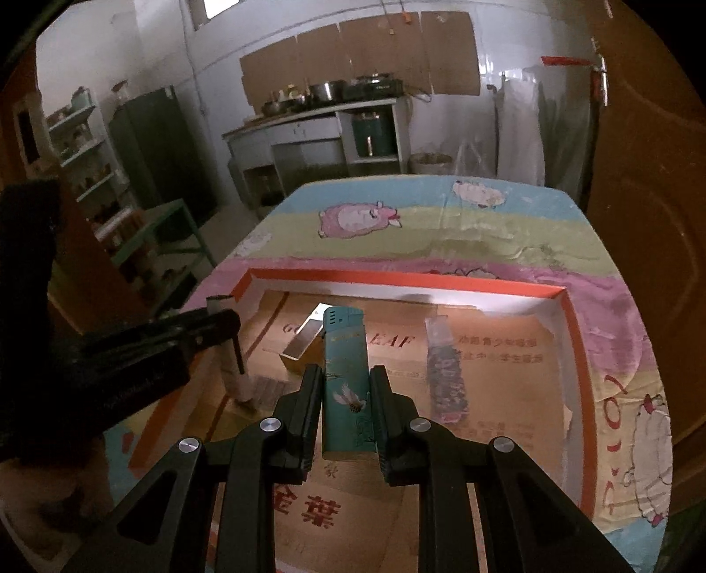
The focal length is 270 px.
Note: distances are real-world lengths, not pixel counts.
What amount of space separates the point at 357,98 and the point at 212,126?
1660mm

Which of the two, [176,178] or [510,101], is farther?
[176,178]

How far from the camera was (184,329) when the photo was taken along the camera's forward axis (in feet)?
0.399

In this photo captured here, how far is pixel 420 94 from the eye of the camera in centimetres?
136.4

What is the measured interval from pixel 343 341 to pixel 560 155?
1502mm

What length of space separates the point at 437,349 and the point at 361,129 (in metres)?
1.607

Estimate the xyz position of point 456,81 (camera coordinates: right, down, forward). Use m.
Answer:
(0.710, -1.454, 1.243)

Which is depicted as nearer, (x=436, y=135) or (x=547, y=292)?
(x=547, y=292)

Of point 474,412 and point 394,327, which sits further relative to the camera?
point 394,327

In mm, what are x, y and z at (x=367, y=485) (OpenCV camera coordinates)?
(12, 109, 137)

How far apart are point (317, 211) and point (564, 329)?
37.4cm

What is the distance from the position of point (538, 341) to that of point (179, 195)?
9.086 feet

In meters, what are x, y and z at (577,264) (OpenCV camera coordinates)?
(0.263, -0.044, 0.228)

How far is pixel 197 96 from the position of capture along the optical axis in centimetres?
169.3

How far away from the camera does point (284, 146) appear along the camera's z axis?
1.615 metres

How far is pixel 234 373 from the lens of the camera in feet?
0.565

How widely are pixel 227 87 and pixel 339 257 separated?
8.140ft

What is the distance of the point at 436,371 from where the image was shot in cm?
16.1

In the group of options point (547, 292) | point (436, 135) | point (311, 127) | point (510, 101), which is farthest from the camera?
point (436, 135)

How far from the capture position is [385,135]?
1369 mm

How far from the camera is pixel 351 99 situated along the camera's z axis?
118.3 cm

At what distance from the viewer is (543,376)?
154mm

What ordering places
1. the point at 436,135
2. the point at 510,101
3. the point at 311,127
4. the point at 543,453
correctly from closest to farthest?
the point at 543,453
the point at 510,101
the point at 311,127
the point at 436,135
